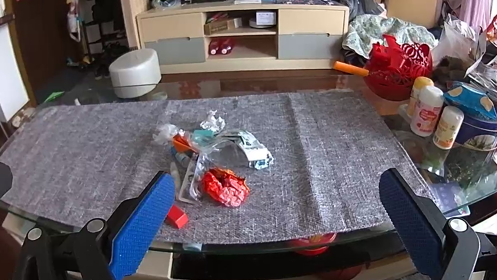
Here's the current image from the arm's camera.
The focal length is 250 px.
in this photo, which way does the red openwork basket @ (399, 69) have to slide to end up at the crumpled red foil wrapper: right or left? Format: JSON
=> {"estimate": "left"}
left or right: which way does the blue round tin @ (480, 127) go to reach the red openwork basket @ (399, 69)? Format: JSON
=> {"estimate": "left"}
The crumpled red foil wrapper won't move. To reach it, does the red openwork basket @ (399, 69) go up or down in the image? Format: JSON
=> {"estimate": "down"}
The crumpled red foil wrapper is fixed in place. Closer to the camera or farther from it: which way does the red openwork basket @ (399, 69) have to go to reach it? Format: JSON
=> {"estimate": "closer"}
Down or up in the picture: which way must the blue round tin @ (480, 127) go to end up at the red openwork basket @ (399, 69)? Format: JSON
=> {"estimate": "up"}
